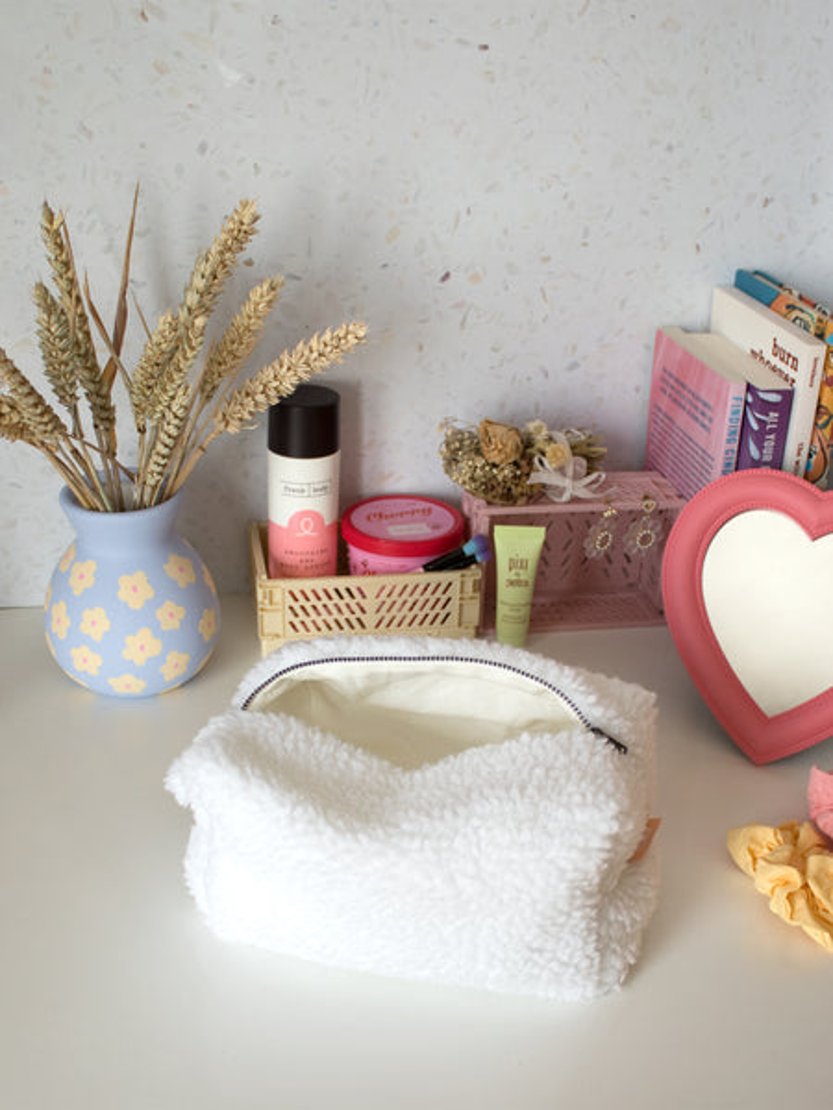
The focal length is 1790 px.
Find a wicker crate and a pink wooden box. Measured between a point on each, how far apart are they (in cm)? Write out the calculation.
Wicker crate: at (361, 602), depth ≈ 131.7 cm
Pink wooden box: at (571, 561), depth ≈ 142.8 cm
Difference across the image ≈ 16.6 cm
Depth difference = 142.8 - 131.7 = 11.1 cm
Straight-line distance = √(difference across the image² + depth difference²) = √(16.6² + 11.1²) = 20.0 cm
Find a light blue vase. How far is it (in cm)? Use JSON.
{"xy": [130, 602], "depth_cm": 124.5}
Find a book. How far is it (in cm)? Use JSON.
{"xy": [778, 357], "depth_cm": 131.8}
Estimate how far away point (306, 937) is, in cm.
105.9
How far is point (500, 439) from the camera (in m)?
1.312
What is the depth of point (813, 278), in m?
1.404
